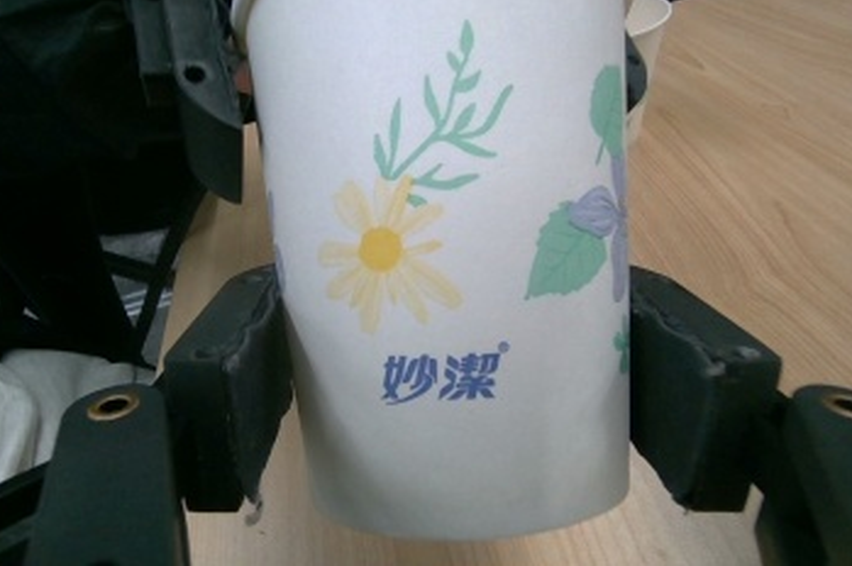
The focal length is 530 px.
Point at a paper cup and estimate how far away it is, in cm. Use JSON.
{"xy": [440, 89], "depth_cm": 6.7}
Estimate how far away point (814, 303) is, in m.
0.236
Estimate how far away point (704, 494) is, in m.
0.071
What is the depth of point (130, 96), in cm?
24.7
